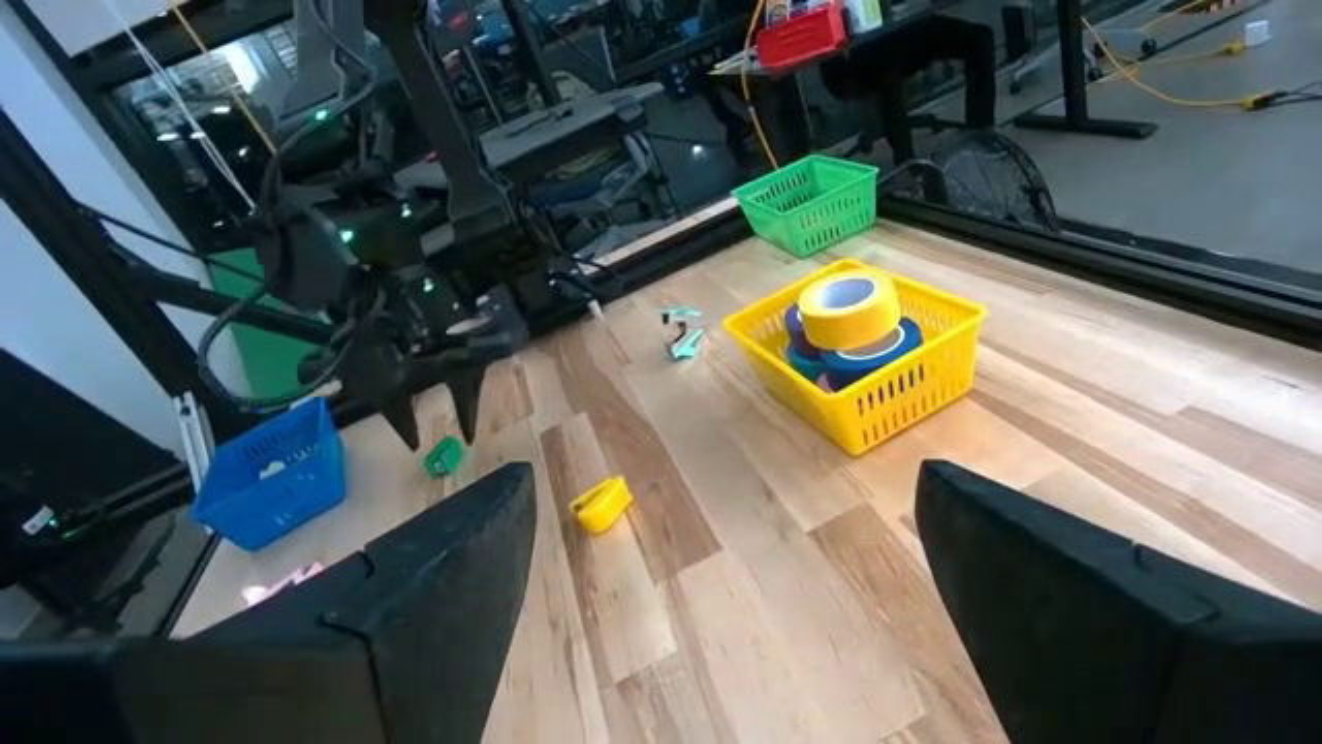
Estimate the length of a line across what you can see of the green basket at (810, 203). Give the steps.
Actual size ≈ 14.3 cm
Opposite edges: (755, 229), (876, 175)
Size in the image = √((876 - 755)² + (229 - 175)²) = 133 px
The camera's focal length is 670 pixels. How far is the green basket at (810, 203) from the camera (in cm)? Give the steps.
Depth = focal length · actual size / size in the image = 670 · 14.3 / 133 = 72.0 cm
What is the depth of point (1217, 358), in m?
0.364
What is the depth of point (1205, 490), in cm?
29.9
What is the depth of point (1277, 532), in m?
0.272
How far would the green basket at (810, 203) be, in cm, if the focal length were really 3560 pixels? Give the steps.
Depth = focal length · actual size / size in the image = 3560 · 14.3 / 133 = 382.8 cm
